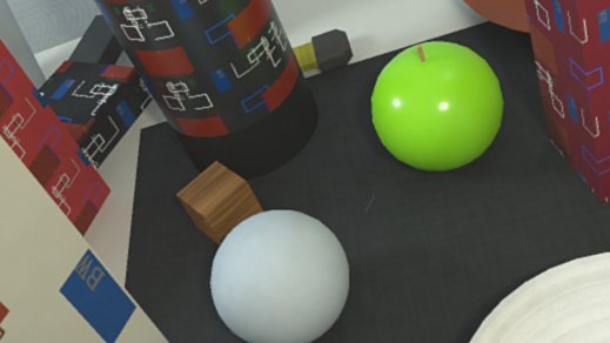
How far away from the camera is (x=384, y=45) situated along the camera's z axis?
0.57 metres

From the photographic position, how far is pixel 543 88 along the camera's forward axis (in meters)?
0.42

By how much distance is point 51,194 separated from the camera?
508 millimetres

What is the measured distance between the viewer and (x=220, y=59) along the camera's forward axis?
1.494 feet

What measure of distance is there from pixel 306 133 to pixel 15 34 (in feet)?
0.80

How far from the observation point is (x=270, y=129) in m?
0.50

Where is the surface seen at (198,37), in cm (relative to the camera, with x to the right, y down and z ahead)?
(-5.6, -7.1, 44.3)

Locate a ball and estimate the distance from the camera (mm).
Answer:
(280, 280), 378 mm

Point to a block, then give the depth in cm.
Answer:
(219, 201), 46.8 cm

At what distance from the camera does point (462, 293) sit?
411mm

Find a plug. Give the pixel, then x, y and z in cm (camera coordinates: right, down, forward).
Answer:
[324, 52], at (1.3, -8.0, 55.9)

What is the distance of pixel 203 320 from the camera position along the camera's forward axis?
0.46 metres

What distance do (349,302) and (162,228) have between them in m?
0.14

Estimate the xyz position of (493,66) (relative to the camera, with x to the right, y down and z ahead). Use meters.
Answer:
(0.118, -0.066, 0.515)

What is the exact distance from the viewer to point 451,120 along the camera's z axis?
16.66 inches
